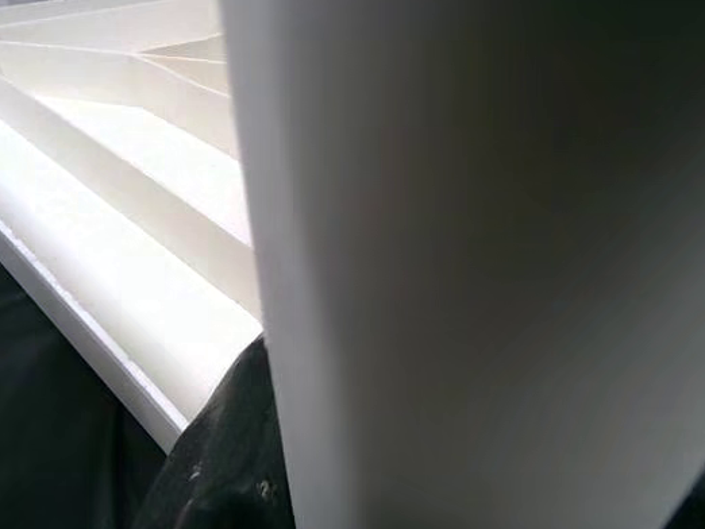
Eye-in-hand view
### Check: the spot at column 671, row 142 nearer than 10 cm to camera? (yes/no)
yes

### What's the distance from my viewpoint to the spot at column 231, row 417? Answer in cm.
6.6

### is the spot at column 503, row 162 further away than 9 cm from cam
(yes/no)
no

